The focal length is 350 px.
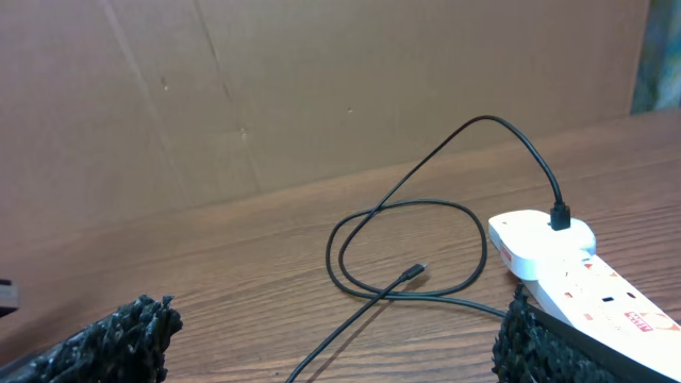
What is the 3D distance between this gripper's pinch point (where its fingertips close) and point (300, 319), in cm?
26.9

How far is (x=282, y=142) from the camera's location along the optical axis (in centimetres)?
61.5

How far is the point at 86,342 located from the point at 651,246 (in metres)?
0.432

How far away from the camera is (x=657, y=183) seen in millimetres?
405

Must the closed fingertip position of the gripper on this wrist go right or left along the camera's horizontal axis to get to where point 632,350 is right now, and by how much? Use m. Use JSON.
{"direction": "right", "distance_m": 0.190}

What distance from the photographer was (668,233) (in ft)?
1.094

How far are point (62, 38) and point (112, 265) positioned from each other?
370 mm

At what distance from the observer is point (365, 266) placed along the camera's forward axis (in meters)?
0.395

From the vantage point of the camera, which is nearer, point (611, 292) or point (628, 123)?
point (611, 292)

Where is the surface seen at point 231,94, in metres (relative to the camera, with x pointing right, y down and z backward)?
(-0.178, -0.162, -0.581)

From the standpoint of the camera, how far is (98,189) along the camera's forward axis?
2.149ft

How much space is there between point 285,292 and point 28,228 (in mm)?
646

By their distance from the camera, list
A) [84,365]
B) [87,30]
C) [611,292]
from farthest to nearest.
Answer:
[87,30] > [611,292] > [84,365]

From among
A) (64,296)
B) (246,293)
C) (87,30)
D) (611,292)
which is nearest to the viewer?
(611,292)

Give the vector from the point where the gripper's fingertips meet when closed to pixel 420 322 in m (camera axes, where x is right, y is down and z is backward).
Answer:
(0.075, 0.084, -0.214)

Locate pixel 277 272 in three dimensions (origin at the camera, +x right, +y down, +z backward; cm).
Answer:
(-7.3, 10.1, -42.1)

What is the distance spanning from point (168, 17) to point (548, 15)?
58.8 centimetres

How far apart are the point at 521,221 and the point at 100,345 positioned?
329 mm

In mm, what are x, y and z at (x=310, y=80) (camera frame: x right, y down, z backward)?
(-45, -181, -570)

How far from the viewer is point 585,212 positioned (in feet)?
1.275

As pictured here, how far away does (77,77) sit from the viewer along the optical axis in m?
0.569

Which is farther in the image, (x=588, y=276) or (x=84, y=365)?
(x=588, y=276)

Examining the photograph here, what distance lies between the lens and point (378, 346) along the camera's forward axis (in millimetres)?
297

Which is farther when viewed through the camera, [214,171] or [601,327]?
[214,171]

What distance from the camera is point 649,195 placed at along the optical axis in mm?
389

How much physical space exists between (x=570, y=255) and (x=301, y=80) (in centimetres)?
45.0

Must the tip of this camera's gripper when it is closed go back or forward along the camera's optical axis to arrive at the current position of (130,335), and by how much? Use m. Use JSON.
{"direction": "back", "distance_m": 0.018}
